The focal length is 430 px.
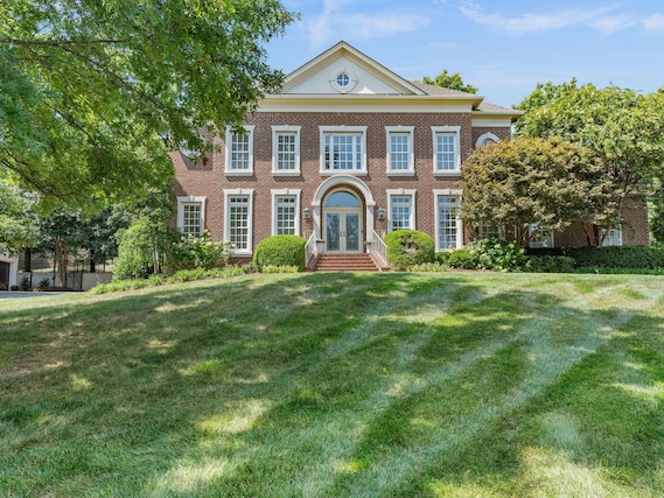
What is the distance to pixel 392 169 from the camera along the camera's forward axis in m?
18.5

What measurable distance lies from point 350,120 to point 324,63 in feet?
8.81

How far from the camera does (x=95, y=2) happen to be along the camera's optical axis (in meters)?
5.41

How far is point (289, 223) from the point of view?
18.3 metres

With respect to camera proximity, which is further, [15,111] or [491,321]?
[491,321]

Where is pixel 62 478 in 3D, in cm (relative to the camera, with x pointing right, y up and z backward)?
(-175, -149, -287)

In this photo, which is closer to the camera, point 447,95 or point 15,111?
point 15,111

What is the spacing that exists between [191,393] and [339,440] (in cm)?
182

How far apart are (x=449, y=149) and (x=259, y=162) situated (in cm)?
815

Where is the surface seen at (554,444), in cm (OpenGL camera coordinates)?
(164, -144, -314)

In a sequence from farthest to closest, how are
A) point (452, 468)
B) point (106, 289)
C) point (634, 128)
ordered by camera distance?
point (634, 128) > point (106, 289) > point (452, 468)

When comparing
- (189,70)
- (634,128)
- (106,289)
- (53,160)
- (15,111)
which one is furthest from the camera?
(634,128)

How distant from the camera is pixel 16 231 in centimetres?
1971

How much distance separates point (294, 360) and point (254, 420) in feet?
5.31

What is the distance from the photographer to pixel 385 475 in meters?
2.79

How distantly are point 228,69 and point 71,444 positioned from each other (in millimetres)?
5217

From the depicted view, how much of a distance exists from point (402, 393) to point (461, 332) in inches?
95.2

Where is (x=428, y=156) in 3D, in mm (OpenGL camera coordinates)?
(4152, 3946, -18493)

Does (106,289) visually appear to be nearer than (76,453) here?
No

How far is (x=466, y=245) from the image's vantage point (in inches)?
687

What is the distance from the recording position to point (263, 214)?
18268 mm

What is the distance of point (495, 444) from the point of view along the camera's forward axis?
3169 mm

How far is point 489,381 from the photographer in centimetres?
442
